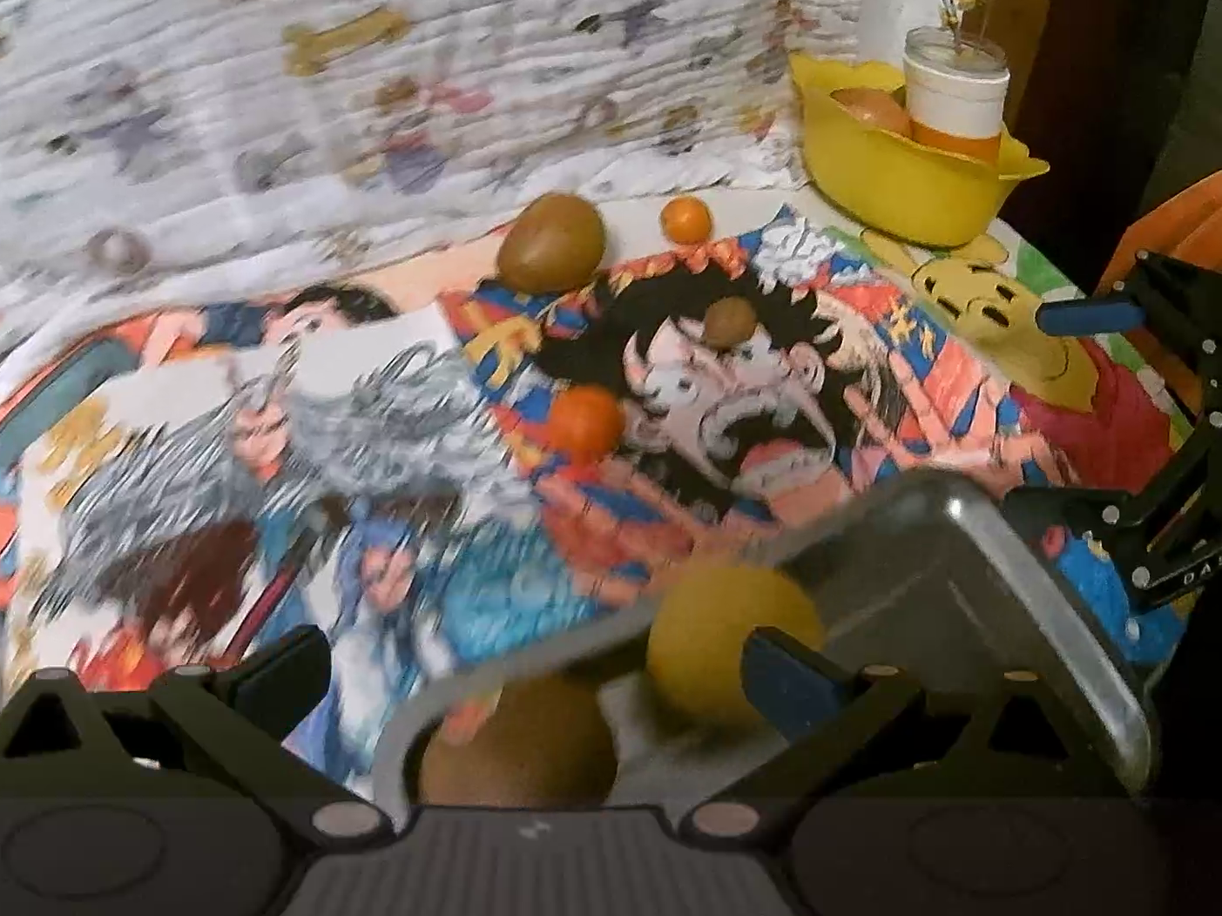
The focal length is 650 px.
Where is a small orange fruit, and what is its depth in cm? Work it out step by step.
Position in the image: (585, 415)
Edge pixels: (546, 424), (624, 424)
Apparent size = 624 - 546 = 78 px
Actual size ~ 3.4 cm
Distance = focal length * actual size / apparent size = 650 * 3.4 / 78 = 28.3 cm
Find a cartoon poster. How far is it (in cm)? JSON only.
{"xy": [334, 481], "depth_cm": 28.4}
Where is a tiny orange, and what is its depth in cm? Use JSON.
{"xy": [687, 222], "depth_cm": 38.8}
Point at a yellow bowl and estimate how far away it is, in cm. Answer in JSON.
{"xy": [920, 195], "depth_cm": 36.9}
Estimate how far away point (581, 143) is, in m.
0.399
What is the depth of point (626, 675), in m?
0.230
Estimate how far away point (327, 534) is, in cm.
26.6
